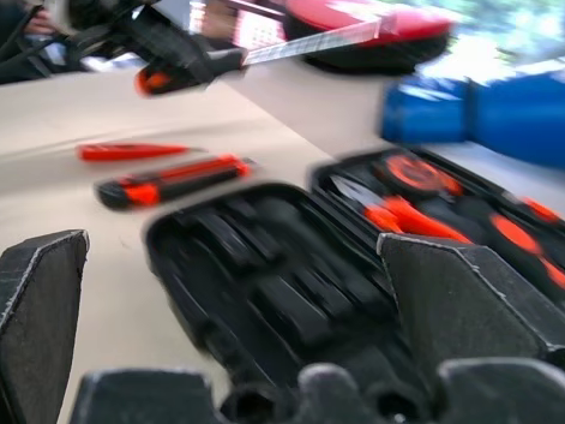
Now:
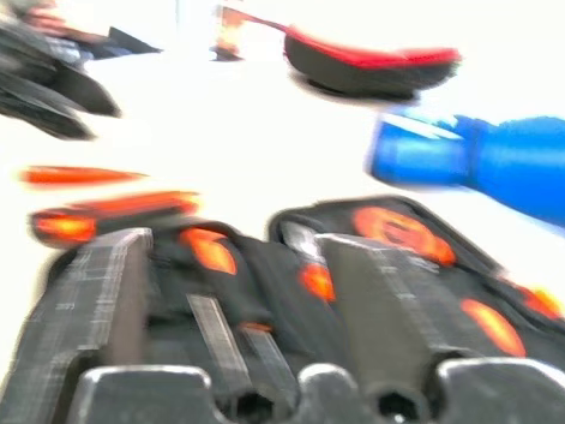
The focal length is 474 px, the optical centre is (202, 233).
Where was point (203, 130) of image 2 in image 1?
[231, 108]
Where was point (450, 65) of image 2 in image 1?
[439, 40]
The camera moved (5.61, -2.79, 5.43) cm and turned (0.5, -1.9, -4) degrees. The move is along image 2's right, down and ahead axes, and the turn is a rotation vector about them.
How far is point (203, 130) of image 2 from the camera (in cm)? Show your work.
Same point in image 1: (231, 108)
Lens distortion: small
Corrected for the turn = (231, 108) rotated by (-0.5, 1.9, 4) degrees = (255, 115)
Disparity in x = 255 - 203 = 52 px
Pixels from centre = 255 - 202 = 53 px
Depth = (focal length * move right - pixels from centre * move ahead) / disparity = (474 * 5.61 - 53 * 5.43) / 52 = (2659.14 - 287.79) / 52 = 2371.35 / 52 = 45.6 cm
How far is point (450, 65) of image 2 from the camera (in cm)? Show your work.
Same point in image 1: (439, 40)
Lens distortion: small
Corrected for the turn = (439, 40) rotated by (-0.5, 1.9, 4) degrees = (471, 59)
Disparity in x = 471 - 450 = 21 px
Pixels from centre = 471 - 202 = 269 px
Depth = (focal length * move right - pixels from centre * move ahead) / disparity = (474 * 5.61 - 269 * 5.43) / 21 = (2659.14 - 1460.67) / 21 = 1198.47 / 21 = 57.1 cm
